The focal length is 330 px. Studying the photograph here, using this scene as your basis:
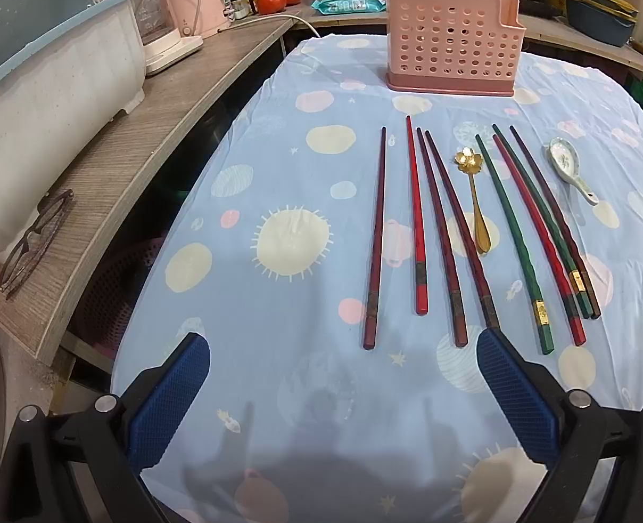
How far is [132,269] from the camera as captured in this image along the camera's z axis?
19.70 inches

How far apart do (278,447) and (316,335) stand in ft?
0.26

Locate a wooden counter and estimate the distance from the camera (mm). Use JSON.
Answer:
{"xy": [138, 157], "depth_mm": 298}

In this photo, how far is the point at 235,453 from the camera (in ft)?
0.57

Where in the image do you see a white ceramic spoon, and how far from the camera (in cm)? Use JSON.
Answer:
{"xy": [567, 170], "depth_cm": 26.2}

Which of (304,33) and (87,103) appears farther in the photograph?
(304,33)

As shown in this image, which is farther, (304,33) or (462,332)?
(304,33)

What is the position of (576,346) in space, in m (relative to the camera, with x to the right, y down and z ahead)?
(0.178, 0.064, 0.174)

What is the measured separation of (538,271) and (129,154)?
16.30 inches

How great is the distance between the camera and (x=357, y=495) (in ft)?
0.50

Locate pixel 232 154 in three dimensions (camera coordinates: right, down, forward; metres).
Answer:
(-0.100, -0.117, 0.341)

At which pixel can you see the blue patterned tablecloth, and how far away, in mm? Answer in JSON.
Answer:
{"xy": [287, 423], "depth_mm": 183}

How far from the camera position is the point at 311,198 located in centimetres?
28.5

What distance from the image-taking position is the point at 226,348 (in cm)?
21.7

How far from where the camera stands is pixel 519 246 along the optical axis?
8.82 inches

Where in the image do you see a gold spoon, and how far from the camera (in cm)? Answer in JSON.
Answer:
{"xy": [476, 199], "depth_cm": 26.0}

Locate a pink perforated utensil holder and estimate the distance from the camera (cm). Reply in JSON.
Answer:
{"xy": [452, 37], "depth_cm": 30.4}

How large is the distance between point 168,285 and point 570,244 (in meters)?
0.34

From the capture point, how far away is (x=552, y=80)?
381mm

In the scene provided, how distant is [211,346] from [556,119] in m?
0.46

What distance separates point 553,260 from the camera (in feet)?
0.69
